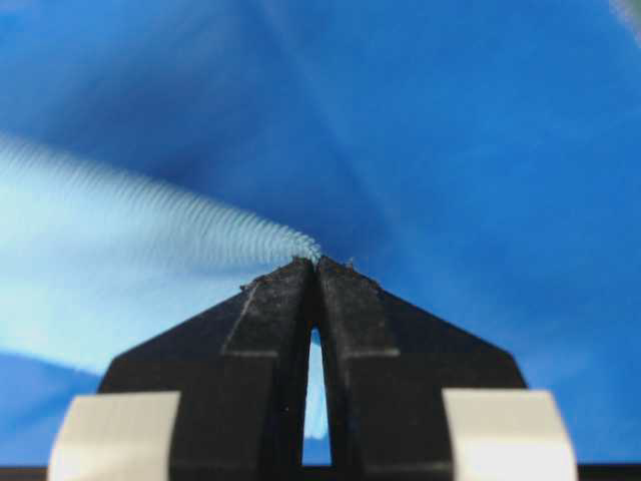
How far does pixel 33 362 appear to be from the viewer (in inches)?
12.53

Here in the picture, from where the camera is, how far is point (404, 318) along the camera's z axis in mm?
103

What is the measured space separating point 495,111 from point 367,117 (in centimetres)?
6.8

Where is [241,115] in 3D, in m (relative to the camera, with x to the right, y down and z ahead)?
(-0.040, -0.073, 0.353)

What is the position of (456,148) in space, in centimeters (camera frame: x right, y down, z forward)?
(7.3, -5.3, 34.0)

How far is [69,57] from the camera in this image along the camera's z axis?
0.37m

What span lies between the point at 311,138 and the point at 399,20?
0.09m

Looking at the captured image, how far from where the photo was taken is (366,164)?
340 mm

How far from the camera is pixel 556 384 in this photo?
30.5 centimetres

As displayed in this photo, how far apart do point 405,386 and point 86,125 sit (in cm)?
31.9

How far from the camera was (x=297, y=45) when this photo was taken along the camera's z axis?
0.36 meters

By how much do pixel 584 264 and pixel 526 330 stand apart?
4.5 cm

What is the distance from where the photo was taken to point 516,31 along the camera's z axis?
0.36 metres

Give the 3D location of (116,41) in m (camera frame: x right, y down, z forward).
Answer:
(-0.113, -0.118, 0.369)

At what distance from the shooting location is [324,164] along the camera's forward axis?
34.2 centimetres

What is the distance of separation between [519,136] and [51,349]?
0.26 meters

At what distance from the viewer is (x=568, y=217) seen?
0.33 metres

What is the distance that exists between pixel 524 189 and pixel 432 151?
51 millimetres
